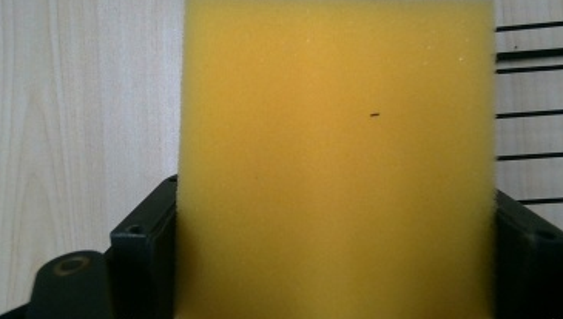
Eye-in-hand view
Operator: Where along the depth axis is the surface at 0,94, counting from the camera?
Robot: approximately 0.182m
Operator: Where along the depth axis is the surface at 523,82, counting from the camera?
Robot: approximately 0.167m
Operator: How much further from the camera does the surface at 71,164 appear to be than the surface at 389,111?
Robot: approximately 0.117m
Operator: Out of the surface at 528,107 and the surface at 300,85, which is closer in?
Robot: the surface at 300,85
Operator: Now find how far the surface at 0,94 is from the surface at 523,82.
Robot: approximately 0.274m
